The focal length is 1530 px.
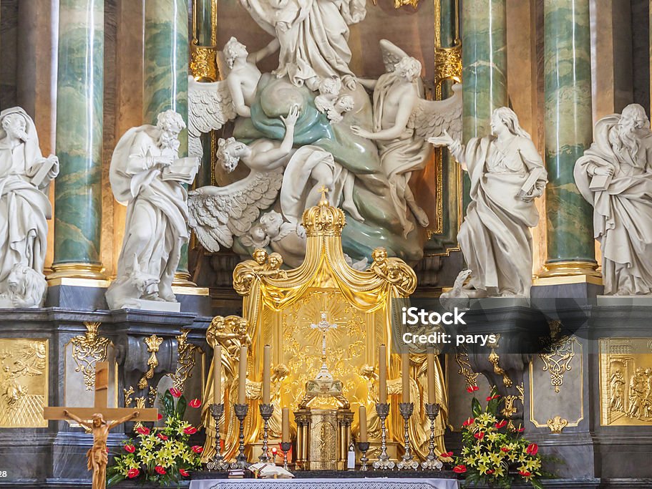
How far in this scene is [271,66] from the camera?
17935mm

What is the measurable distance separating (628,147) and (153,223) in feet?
16.0

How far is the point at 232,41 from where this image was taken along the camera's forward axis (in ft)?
56.9

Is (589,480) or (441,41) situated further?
(441,41)

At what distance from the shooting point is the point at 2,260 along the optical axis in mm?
15362

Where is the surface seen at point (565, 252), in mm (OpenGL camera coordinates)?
(2476, -81, -15768)

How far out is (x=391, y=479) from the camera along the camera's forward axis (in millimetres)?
14526

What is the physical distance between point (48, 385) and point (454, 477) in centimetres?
410

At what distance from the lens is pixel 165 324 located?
608 inches

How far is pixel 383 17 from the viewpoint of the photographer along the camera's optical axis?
18331 millimetres

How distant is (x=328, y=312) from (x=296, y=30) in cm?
326

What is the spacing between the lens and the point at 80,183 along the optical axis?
1590 cm

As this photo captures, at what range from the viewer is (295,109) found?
1712cm

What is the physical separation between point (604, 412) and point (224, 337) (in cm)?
399

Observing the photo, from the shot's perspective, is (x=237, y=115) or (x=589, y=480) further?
(x=237, y=115)

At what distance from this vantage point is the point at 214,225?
56.0ft

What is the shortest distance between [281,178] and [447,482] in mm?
4330

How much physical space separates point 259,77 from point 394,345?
356 centimetres

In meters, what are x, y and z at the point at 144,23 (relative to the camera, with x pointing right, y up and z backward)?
(-2.05, 2.49, -17.23)

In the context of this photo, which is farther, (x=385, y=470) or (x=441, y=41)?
(x=441, y=41)

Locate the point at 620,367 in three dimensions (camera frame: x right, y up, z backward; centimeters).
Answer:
(293, -123, -1521)
